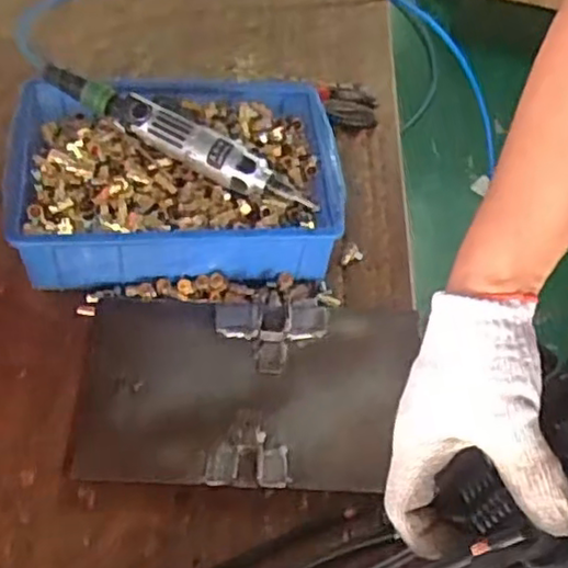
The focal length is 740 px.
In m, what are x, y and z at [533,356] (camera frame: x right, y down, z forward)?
(0.136, 0.040, 0.397)

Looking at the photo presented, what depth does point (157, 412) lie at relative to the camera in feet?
2.04

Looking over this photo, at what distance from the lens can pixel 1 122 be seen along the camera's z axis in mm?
859

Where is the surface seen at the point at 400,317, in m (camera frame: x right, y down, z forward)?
(0.112, 0.032, 0.707)

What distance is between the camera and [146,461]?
0.60 meters

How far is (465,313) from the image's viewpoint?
40.8 centimetres

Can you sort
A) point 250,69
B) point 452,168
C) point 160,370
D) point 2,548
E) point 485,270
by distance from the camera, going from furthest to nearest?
point 452,168, point 250,69, point 160,370, point 2,548, point 485,270

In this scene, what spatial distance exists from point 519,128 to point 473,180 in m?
1.57

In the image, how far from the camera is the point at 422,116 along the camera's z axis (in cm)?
199.7

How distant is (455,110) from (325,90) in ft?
3.93

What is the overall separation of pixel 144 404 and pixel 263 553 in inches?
6.20

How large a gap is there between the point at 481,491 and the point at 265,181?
367 mm

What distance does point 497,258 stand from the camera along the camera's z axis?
0.41 m

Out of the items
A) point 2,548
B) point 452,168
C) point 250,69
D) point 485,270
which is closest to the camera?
point 485,270

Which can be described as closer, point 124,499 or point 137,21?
point 124,499

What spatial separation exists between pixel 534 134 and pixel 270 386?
331 mm

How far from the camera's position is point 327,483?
600 millimetres

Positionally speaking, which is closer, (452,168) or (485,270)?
(485,270)

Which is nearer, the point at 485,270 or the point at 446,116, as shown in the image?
the point at 485,270

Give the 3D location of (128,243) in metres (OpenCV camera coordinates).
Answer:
(-0.132, -0.034, 0.640)

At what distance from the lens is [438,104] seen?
6.522ft

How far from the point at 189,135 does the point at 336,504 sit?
1.156ft

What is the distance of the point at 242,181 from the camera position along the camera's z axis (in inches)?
26.69
